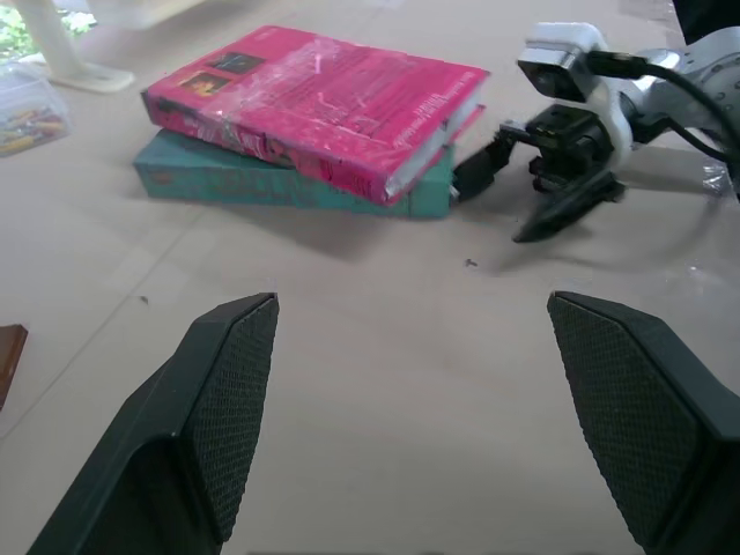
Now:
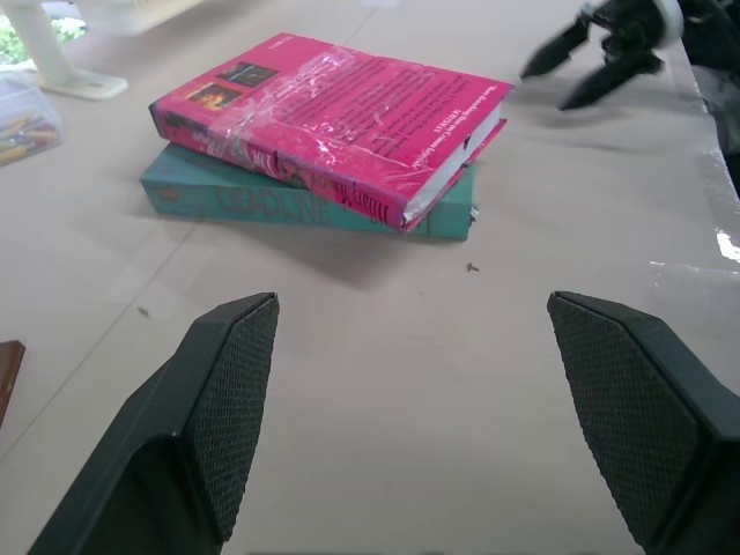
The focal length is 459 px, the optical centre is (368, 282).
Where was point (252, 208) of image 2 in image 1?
[242, 190]
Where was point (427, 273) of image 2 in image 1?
[407, 250]
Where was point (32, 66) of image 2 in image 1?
[41, 59]
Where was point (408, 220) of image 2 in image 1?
[390, 195]
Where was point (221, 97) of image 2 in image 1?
[211, 84]
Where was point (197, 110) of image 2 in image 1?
[188, 96]
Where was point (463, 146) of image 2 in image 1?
[442, 127]
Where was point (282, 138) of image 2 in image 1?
[270, 120]
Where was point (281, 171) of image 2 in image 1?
[269, 152]
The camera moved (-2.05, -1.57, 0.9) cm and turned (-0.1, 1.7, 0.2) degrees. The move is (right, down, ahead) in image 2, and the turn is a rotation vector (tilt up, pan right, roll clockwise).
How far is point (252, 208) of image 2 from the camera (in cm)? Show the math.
Match in image 1: (242, 190)
Lens distortion: small
Without the rotation = (242, 190) rotated by (0.1, -1.7, -0.2) degrees = (227, 189)
Shift in x = 227 − 252 = -25 px
Pixels from centre = 227 − 368 = -141 px
Depth = (focal length × move right − pixels from centre × move ahead) / shift = (459 × (-2.05) − (-141) × 0.9) / (-25) = (-940.95 − (-126.9)) / (-25) = -814.05 / (-25) = 32.6 cm
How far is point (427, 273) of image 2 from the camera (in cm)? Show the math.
Match in image 1: (407, 250)
Lens distortion: small
Without the rotation = (407, 250) rotated by (0.1, -1.7, -0.2) degrees = (393, 249)
Shift in x = 393 − 427 = -34 px
Pixels from centre = 393 − 368 = 25 px
Depth = (focal length × move right − pixels from centre × move ahead) / shift = (459 × (-2.05) − 25 × 0.9) / (-34) = (-940.95 − 22.5) / (-34) = -963.45 / (-34) = 28.3 cm
